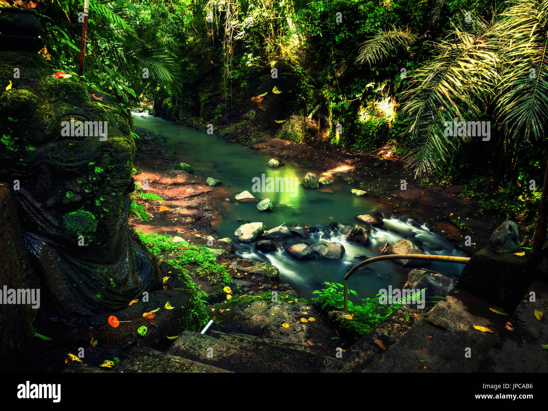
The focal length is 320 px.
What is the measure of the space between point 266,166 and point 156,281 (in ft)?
34.5

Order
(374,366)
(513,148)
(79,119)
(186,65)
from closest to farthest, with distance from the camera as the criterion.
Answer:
(374,366) < (79,119) < (513,148) < (186,65)

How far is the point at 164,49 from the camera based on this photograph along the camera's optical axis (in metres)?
5.70

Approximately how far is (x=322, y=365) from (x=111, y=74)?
16.2 feet

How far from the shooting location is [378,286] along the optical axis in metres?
6.70

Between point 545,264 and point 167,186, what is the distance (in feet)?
32.6

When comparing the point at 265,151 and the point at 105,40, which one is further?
the point at 265,151

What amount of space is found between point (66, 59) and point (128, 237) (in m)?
2.68

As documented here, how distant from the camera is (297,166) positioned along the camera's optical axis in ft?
44.4

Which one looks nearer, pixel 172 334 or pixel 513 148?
pixel 172 334

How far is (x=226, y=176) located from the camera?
12.6 meters

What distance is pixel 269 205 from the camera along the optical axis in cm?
974

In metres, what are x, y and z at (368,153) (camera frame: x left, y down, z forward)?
(-3.82, -2.09, 13.09)

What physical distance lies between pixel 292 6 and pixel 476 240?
11807mm

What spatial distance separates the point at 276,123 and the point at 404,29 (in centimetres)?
753

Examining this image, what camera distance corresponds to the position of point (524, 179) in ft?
26.7

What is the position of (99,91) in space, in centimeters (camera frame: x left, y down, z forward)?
(179, -117, 333)

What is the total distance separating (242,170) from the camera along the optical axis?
43.6ft

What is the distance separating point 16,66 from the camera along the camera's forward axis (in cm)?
283

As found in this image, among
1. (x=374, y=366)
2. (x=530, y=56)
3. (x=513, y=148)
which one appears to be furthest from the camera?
(x=513, y=148)

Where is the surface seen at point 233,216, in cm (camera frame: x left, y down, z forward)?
(116, 30, 934)

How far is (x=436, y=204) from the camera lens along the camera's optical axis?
373 inches

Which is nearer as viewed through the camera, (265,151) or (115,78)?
(115,78)
